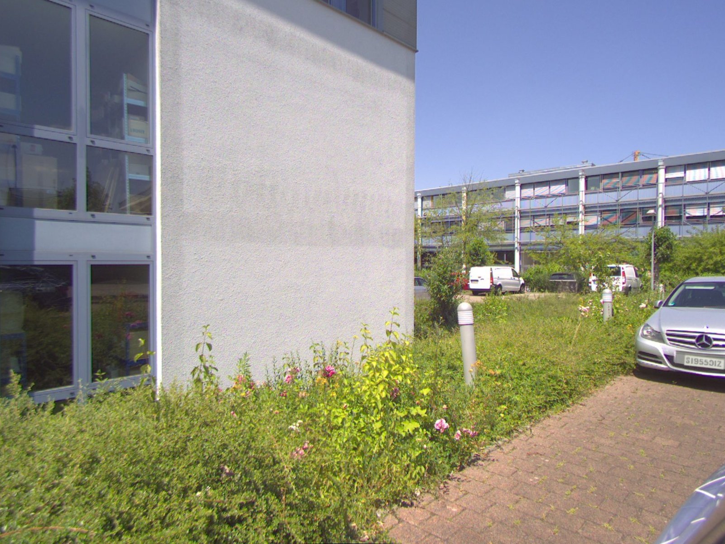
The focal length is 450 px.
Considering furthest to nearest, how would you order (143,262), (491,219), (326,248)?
(491,219)
(326,248)
(143,262)

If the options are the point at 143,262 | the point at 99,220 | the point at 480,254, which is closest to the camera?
the point at 99,220

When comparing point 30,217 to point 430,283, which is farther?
point 430,283

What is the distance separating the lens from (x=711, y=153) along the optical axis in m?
34.9

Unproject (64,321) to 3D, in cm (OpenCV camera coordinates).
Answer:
(-661, 105, 978)

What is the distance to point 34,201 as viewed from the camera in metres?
5.75

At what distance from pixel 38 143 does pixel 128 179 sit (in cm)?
121

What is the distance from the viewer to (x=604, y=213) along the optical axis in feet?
132

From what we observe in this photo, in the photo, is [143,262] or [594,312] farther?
[594,312]

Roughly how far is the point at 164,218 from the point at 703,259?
1224 inches

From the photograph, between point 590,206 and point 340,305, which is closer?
point 340,305

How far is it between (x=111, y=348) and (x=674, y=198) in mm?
42055

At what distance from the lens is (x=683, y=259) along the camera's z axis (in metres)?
28.0

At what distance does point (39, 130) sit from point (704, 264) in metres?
32.0

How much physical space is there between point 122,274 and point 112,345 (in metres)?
1.33

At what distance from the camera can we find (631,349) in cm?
705

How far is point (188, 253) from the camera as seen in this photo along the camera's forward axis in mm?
6665

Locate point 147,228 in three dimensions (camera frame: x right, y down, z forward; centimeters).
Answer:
(-310, -60, 638)

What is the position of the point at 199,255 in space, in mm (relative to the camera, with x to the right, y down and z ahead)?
(-2493, -254, 6801)

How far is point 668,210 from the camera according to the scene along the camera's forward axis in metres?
36.8

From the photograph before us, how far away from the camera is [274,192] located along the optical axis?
25.2 feet

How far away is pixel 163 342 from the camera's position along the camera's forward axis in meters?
6.44

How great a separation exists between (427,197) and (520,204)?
30.4ft
